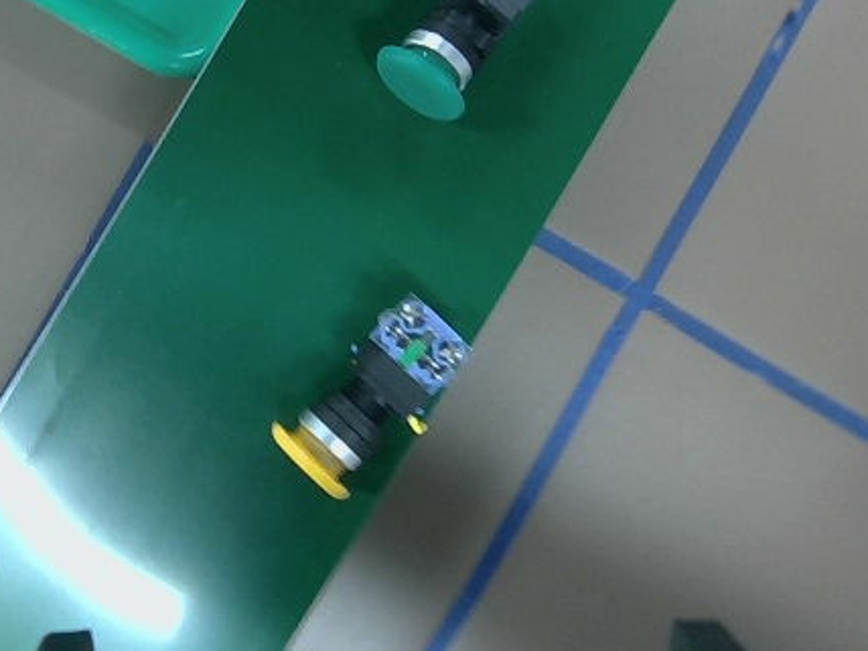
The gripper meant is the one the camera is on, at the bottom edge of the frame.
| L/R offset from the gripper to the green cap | Right by 3 centimetres. |
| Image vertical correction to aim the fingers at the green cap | Up. |
